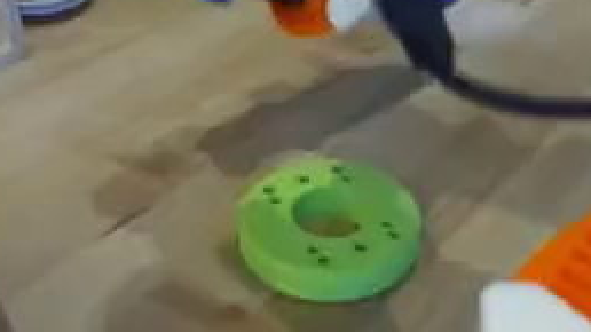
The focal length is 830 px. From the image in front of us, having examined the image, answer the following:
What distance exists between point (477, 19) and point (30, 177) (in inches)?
13.05

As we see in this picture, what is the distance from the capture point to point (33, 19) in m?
0.601

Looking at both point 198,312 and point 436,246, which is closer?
point 198,312

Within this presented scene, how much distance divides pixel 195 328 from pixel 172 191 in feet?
0.322

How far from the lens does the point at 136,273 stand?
1.330ft

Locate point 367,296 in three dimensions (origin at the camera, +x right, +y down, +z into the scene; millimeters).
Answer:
(34, 61, 389)

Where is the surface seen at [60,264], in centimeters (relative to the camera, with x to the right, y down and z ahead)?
(-10.6, 4.6, 41.1)

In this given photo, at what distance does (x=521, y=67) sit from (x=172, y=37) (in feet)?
0.776

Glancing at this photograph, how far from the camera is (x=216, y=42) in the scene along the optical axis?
1.903 feet

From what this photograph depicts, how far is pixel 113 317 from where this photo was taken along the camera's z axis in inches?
15.09

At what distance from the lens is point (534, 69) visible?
1.828 feet

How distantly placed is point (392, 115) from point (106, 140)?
16.5 centimetres

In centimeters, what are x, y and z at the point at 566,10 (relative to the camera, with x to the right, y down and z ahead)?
(21.2, -12.3, 63.2)

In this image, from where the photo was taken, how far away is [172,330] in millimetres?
376

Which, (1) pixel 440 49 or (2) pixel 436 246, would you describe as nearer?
(1) pixel 440 49

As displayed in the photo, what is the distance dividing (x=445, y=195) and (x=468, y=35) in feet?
0.620

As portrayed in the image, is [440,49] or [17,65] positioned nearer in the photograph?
[440,49]

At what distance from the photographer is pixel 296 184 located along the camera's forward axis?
42.6cm

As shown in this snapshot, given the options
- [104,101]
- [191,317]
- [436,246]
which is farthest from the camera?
[104,101]

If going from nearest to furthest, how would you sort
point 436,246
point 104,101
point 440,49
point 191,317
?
point 440,49
point 191,317
point 436,246
point 104,101

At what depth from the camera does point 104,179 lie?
461mm

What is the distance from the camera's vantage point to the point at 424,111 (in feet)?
1.689

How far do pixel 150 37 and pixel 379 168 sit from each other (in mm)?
202
